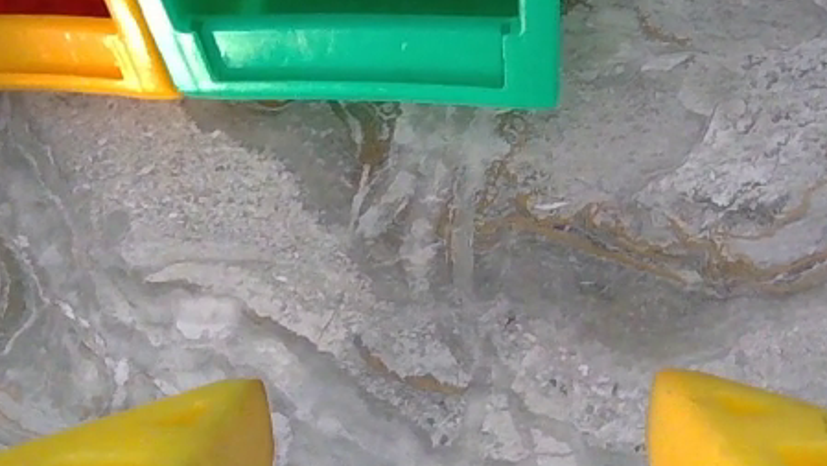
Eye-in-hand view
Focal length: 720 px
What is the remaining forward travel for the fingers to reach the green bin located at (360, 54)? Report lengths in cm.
12.8 cm.
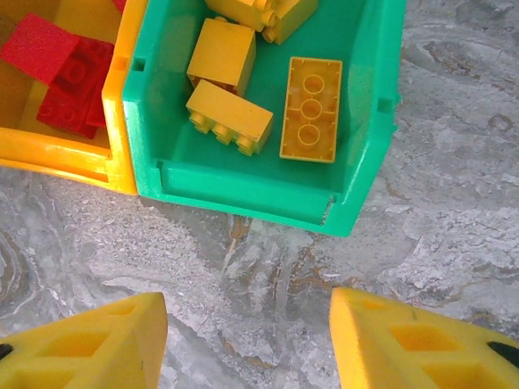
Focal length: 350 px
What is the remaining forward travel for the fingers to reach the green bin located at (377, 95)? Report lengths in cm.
8.2 cm.
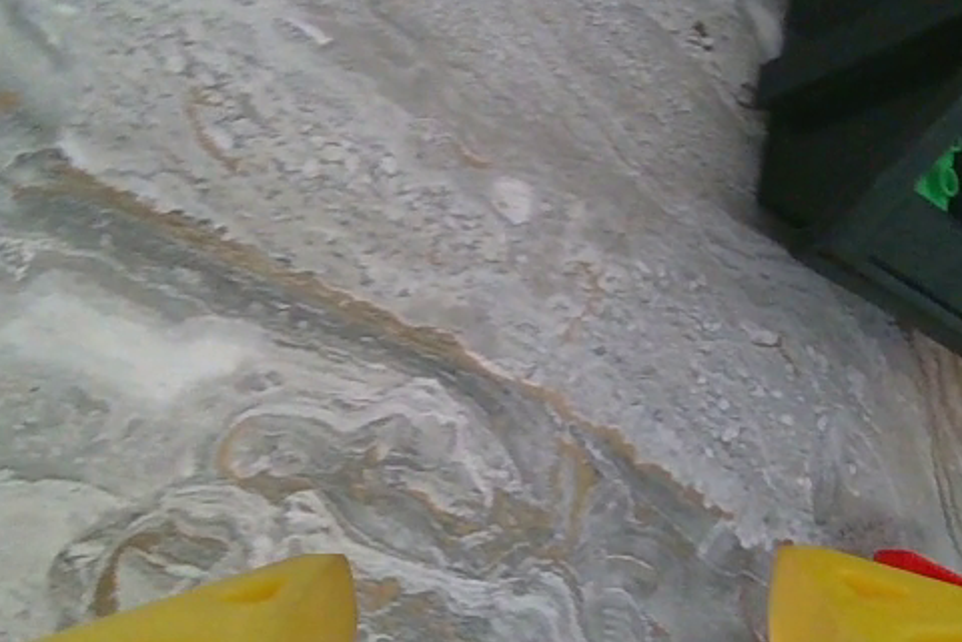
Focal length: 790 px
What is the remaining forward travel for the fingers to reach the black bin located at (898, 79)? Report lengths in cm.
11.8 cm.
